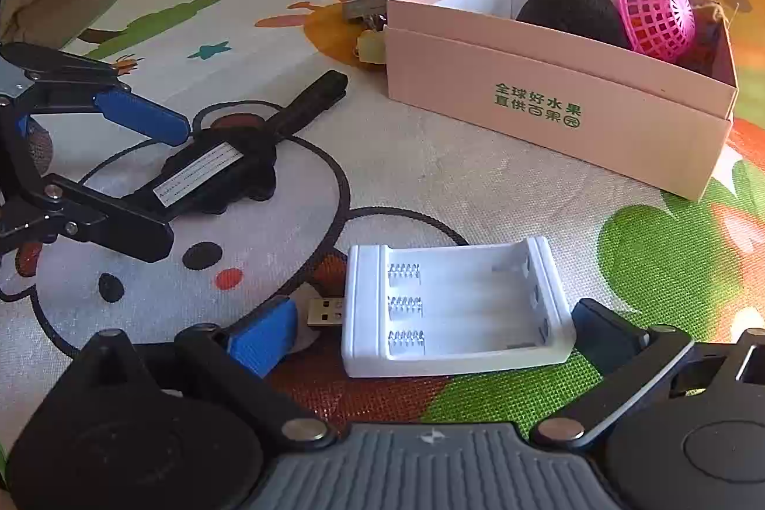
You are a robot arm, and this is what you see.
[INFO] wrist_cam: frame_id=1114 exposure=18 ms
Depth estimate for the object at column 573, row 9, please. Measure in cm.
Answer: 24.6
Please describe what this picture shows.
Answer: A white battery charger with a USB plug lies between the fingers of a gripper on a colourful cartoon-patterned cloth, with a pink box, a black object bearing a white label and a second gripper nearby.
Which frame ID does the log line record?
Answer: The log line records frame ID 1114.
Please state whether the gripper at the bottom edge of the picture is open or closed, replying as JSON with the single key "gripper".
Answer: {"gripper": "open"}
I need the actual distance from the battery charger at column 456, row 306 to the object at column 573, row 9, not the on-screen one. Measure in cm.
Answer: 20.4
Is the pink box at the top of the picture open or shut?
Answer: Open at the top
